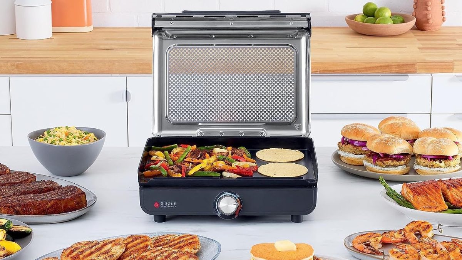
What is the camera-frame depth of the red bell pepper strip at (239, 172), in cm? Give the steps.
Edges: (226, 171), (253, 172)
Physical span across the view ≈ 7.0 cm
Span in the image = √((253 - 226)² + (172 - 171)²) = 27 px
Focal length ≈ 1170 px
Distance from the camera = focal length · physical span / span in the image = 1170 · 7.0 / 27 = 303.3 cm
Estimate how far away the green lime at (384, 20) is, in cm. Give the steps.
Edges: (375, 21), (393, 22)
Physical span across the view ≈ 7.5 cm
Span in the image = √((393 - 375)² + (22 - 21)²) = 18 px
Distance from the camera = focal length · physical span / span in the image = 1170 · 7.5 / 18 = 487.5 cm
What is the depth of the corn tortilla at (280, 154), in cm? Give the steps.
Edges: (255, 154), (304, 154)
Physical span across the view ≈ 13.3 cm
Span in the image = 304 - 255 = 49 px
Distance from the camera = focal length · physical span / span in the image = 1170 · 13.3 / 49 = 317.6 cm
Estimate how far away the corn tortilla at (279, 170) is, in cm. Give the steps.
Edges: (257, 169), (307, 169)
Physical span across the view ≈ 13.3 cm
Span in the image = 307 - 257 = 50 px
Distance from the camera = focal length · physical span / span in the image = 1170 · 13.3 / 50 = 311.2 cm
